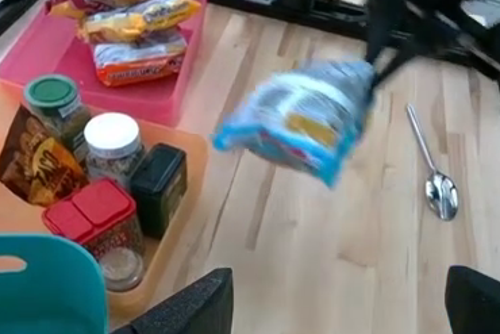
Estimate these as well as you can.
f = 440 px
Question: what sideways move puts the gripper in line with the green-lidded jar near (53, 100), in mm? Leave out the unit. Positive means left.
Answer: 235

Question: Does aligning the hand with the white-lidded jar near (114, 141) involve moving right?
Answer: No.

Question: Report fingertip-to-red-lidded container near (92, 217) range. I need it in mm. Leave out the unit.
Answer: 308

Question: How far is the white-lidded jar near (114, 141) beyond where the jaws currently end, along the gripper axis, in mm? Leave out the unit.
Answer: 275

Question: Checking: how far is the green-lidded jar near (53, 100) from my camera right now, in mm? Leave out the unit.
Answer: 391

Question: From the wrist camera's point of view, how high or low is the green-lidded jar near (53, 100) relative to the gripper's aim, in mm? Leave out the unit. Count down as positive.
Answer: -13

